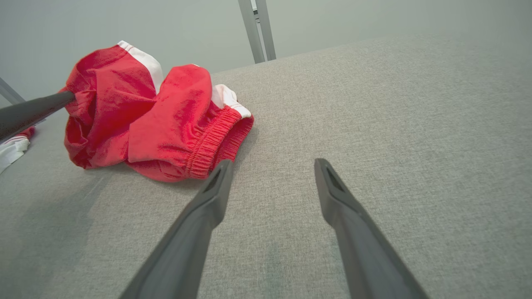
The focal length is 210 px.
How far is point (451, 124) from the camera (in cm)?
19.6
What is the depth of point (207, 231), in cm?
7.5
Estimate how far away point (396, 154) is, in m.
0.186
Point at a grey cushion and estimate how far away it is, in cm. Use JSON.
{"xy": [407, 107], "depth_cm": 22.3}
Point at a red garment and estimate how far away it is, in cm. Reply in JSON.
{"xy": [172, 131], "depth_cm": 17.2}
